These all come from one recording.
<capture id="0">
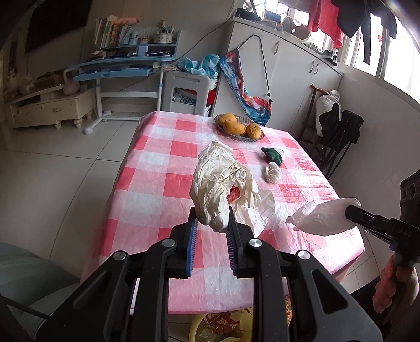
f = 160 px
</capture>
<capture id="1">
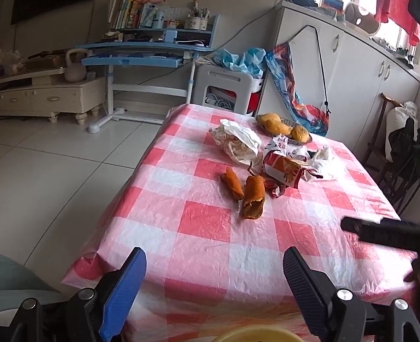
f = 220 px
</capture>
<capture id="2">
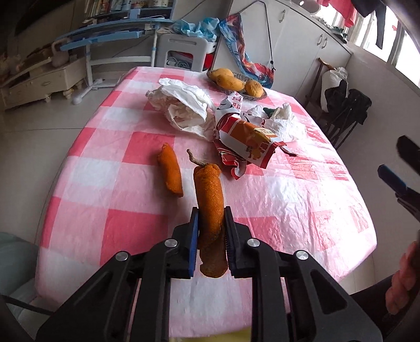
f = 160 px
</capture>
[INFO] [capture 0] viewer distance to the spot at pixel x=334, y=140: 36.6 inches
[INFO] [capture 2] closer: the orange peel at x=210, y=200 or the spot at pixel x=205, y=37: the orange peel at x=210, y=200
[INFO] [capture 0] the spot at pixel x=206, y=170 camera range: 4.7 inches
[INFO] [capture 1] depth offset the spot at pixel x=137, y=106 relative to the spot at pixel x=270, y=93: 13.9 inches
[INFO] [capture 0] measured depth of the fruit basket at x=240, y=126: 16.3 inches
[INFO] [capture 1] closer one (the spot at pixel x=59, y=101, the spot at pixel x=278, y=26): the spot at pixel x=278, y=26
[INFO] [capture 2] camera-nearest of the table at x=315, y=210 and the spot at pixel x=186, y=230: the spot at pixel x=186, y=230
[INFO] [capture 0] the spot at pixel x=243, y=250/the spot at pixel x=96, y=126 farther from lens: the spot at pixel x=96, y=126
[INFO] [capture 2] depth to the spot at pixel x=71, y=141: 24.9 inches
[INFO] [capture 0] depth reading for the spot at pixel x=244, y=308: 5.2 inches
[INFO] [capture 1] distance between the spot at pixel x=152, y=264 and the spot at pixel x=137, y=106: 63.3 inches
